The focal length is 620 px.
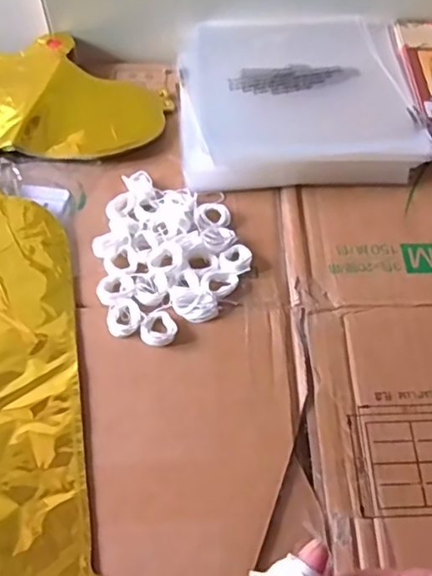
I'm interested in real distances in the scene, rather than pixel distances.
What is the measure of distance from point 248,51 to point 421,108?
7.47 inches

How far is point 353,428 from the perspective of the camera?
43.1 centimetres

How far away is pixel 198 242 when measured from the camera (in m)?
0.52

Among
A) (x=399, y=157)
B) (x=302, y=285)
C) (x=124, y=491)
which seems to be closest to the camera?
(x=124, y=491)

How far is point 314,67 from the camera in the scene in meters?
0.65

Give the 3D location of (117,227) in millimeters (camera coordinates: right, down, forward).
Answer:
(-83, -50, 532)

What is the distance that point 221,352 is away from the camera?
470 millimetres

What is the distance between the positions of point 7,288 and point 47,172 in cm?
14.2

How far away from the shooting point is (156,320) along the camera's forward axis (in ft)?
1.57

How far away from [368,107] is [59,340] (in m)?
0.36

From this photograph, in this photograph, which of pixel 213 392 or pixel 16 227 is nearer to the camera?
pixel 213 392

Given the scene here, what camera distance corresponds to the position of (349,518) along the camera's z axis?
39.4 centimetres

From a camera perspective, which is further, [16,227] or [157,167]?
[157,167]

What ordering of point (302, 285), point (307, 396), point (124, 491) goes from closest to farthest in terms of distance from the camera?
1. point (124, 491)
2. point (307, 396)
3. point (302, 285)

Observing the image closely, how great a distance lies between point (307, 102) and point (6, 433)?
0.41 meters

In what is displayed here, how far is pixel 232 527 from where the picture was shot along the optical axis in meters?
0.39

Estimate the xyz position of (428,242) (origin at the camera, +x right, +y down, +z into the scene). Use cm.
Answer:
(18.5, -4.0, 53.5)

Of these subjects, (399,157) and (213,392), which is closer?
(213,392)

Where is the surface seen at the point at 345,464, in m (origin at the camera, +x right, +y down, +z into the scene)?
(0.090, 0.123, 0.416)

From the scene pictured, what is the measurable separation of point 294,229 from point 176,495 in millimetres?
253

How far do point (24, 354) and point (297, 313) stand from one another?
8.33 inches

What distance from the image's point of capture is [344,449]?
423 millimetres

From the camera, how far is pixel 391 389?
448 mm
